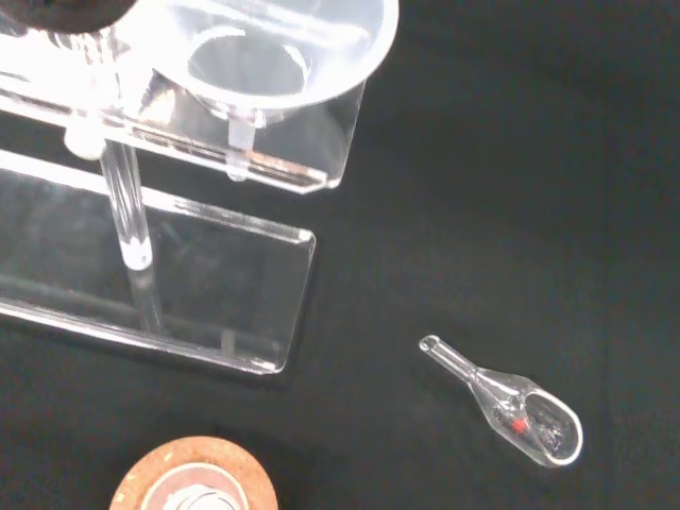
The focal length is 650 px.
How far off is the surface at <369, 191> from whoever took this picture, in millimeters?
Roughly 443 millimeters from the viewpoint.
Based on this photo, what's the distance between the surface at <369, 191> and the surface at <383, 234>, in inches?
It comes to 1.3 inches.
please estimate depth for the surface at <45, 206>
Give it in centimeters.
The depth is 39.5 centimeters.
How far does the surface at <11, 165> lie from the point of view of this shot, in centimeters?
I'd say 40.3 centimeters.
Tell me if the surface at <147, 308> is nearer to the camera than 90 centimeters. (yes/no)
Yes.
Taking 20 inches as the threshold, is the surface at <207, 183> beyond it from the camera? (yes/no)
No.
